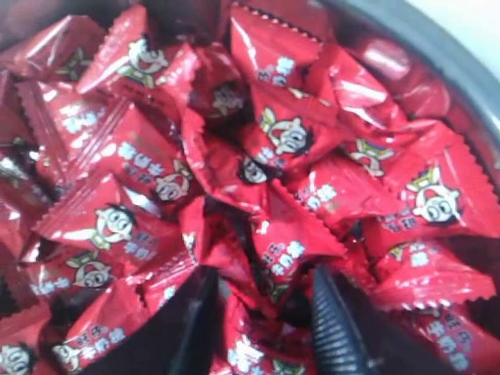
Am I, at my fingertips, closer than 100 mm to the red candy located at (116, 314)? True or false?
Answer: true
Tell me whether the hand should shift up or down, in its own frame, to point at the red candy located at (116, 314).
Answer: down
